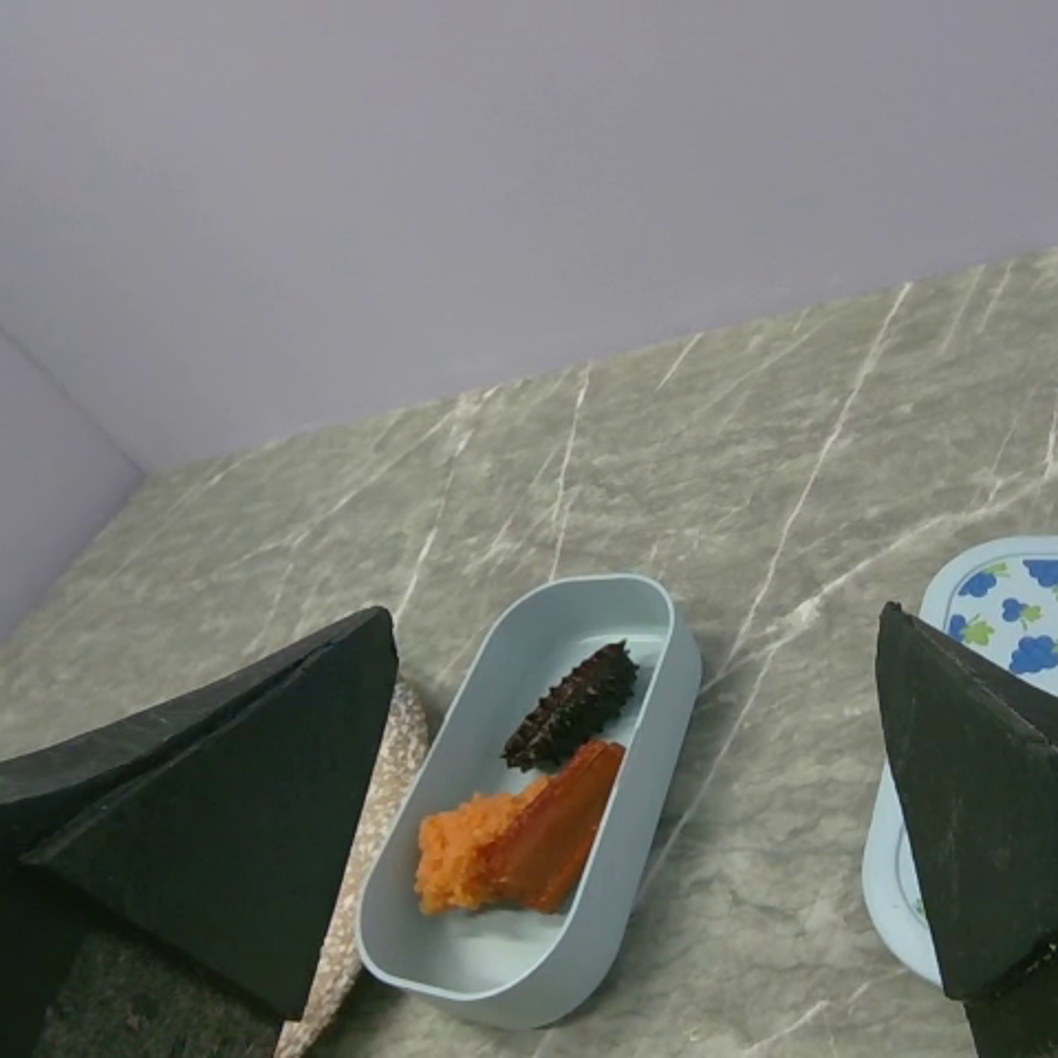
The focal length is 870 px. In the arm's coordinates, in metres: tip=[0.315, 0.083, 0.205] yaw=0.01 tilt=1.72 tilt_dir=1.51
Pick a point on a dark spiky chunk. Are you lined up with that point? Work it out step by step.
Dark spiky chunk: pixel (587, 699)
Spot straight below the gripper: (910, 1028)
Error right in the picture: about -0.108 m
Error up in the picture: about 0.139 m
Picture right, in the arm's axes = (cos(yaw), sin(yaw)) = (cos(0.01), sin(0.01)) = (1.000, 0.010)
Picture up, in the arm's axes = (-sin(yaw), cos(yaw)) = (-0.010, 1.000)
Move = error right * picture right + error up * picture up = -0.108 * (1.000, 0.010) + 0.139 * (-0.010, 1.000) = (-0.109, 0.138) m
New position = tip + move = (0.315, 0.083) + (-0.109, 0.138) = (0.206, 0.221) m
Distance to move = sqrt((-0.109)^2 + 0.138^2) = 0.176 m
Lined up (within 0.02 m)? 0.176 >= 0.02, so no
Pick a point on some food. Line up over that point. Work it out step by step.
Food: pixel (503, 847)
Spot straight below the gripper: (910, 1028)
Error right in the picture: about -0.132 m
Error up in the picture: about 0.068 m
Picture right, in the arm's axes = (cos(yaw), sin(yaw)) = (cos(0.01), sin(0.01)) = (1.000, 0.010)
Picture up, in the arm's axes = (-sin(yaw), cos(yaw)) = (-0.010, 1.000)
Move = error right * picture right + error up * picture up = -0.132 * (1.000, 0.010) + 0.068 * (-0.010, 1.000) = (-0.133, 0.067) m
New position = tip + move = (0.315, 0.083) + (-0.133, 0.067) = (0.182, 0.150) m
Distance to move = sqrt((-0.133)^2 + 0.067^2) = 0.149 m
Lined up before moving (within 0.02 m)? 0.149 >= 0.02, so no
